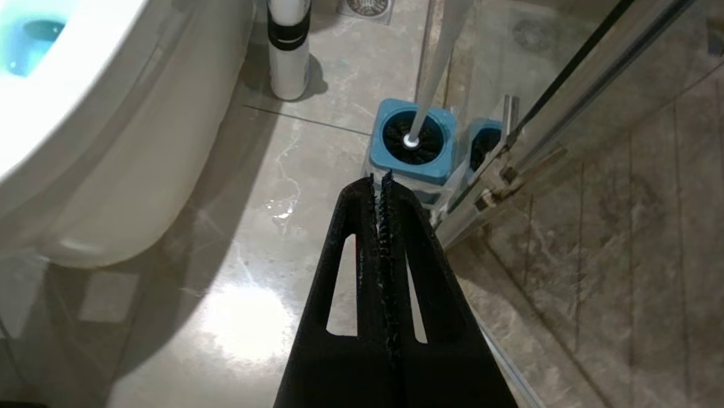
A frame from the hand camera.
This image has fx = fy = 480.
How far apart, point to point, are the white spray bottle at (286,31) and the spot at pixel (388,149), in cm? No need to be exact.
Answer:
approximately 22 cm
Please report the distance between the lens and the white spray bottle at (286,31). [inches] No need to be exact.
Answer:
approximately 26 in
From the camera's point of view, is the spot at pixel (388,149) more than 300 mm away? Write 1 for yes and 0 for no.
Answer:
1
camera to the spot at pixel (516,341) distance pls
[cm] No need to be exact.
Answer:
approximately 66 cm
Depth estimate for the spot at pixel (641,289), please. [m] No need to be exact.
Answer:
approximately 0.75 m
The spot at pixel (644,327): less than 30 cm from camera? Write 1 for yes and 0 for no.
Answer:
0
